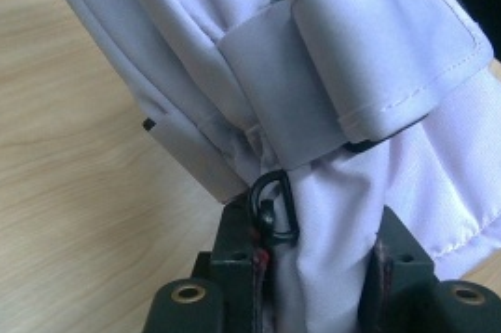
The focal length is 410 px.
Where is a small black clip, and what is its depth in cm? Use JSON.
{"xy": [259, 207], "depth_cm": 8.7}
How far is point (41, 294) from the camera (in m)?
0.18
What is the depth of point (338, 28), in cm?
7.0
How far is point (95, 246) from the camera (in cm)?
20.2
